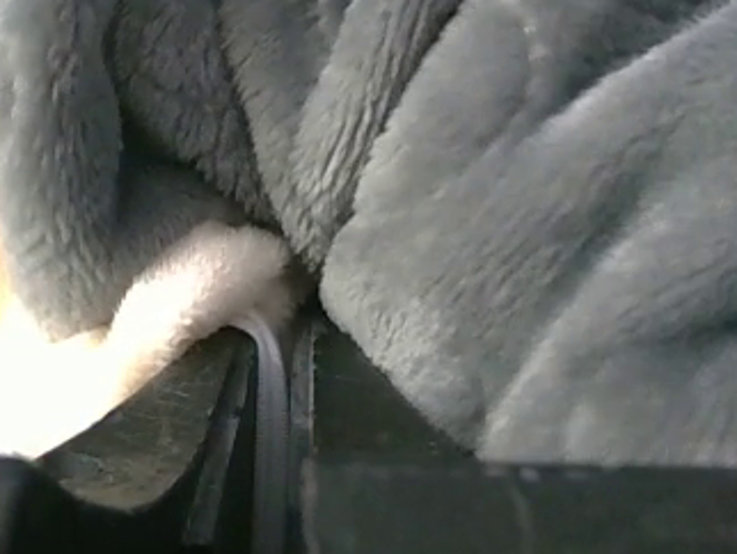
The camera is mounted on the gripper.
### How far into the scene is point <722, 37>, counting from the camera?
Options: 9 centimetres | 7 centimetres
9 centimetres

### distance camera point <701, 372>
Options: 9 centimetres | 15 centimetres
9 centimetres

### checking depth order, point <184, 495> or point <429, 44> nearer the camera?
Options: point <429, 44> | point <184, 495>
point <184, 495>

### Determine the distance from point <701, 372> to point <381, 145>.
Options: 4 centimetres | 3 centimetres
4 centimetres

